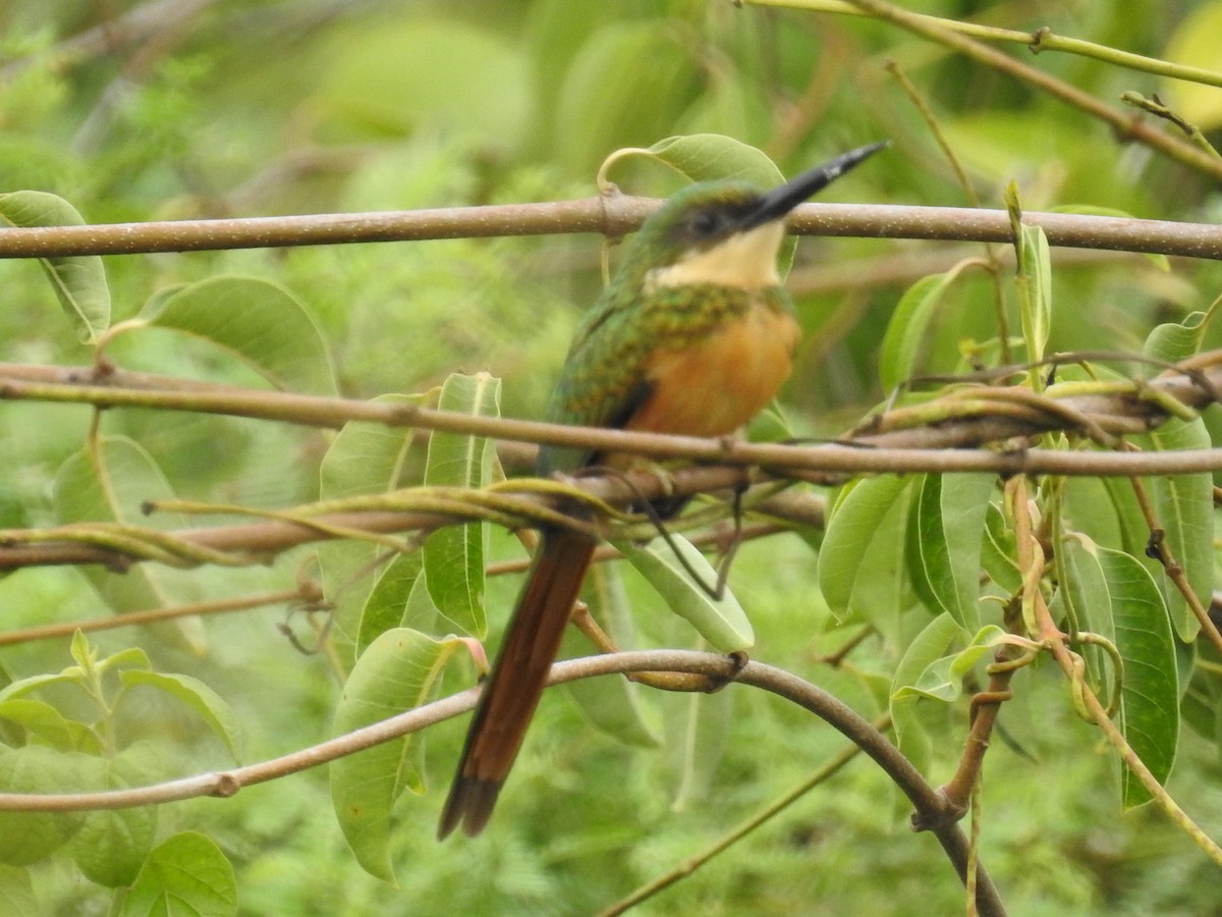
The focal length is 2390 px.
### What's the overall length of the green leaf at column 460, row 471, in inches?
2.6 inches

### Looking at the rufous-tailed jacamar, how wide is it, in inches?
1.9 inches

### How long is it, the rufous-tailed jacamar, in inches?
8.8 inches

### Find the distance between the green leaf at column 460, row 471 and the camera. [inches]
24.9 inches

